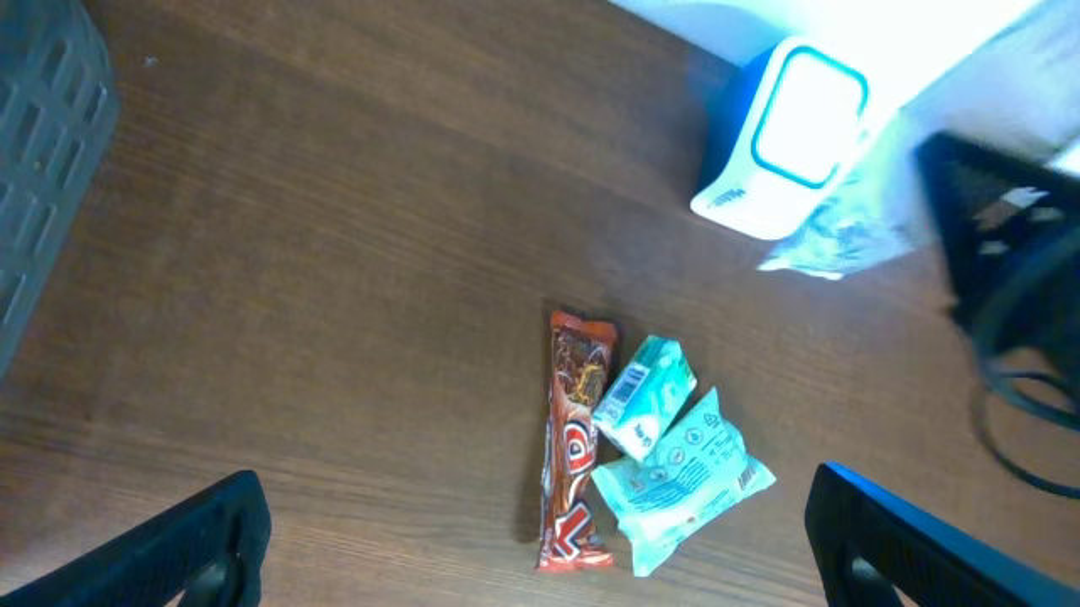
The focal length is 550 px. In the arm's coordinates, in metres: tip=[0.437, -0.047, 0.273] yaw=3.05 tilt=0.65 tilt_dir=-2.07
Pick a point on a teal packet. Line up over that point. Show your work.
Teal packet: at (665, 494)
Where the gripper would land: (415, 406)
Offset right in the picture ≈ 0.167 m
Offset up in the picture ≈ -0.058 m
Picture right, in the arm's axes = (cos(yaw), sin(yaw)) = (cos(3.05), sin(3.05)) = (-0.996, 0.091)
Picture up, in the arm's axes = (-sin(yaw), cos(yaw)) = (-0.091, -0.996)
Move = offset right × picture right + offset up × picture up = 0.167 × (-0.996, 0.091) + (-0.058) × (-0.091, -0.996) = (-0.161, 0.073) m
New position = tip + move = (0.437, -0.047) + (-0.161, 0.073) = (0.276, 0.026) m
Distance to move = √((-0.161)² + 0.073²) = 0.177 m
Lined up before the move (within 0.02 m)? 0.177 ≥ 0.02, so no
